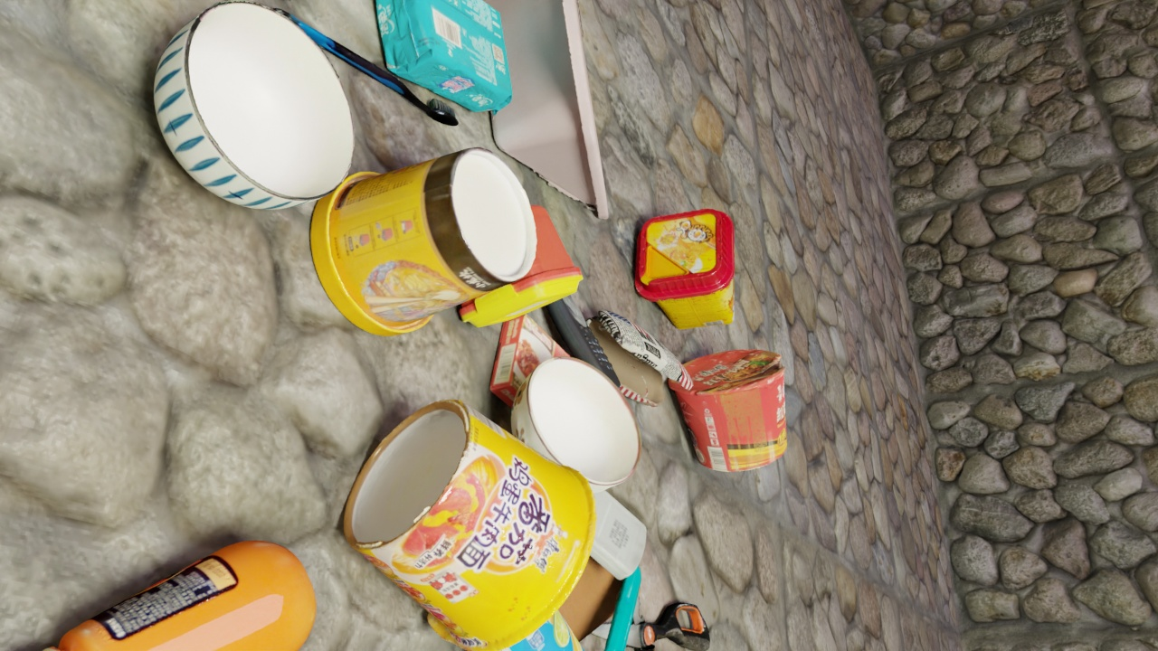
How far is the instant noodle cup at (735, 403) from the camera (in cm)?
98.1
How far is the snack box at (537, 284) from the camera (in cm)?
67.7
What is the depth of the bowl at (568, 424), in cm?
66.7
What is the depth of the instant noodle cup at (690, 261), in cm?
99.6
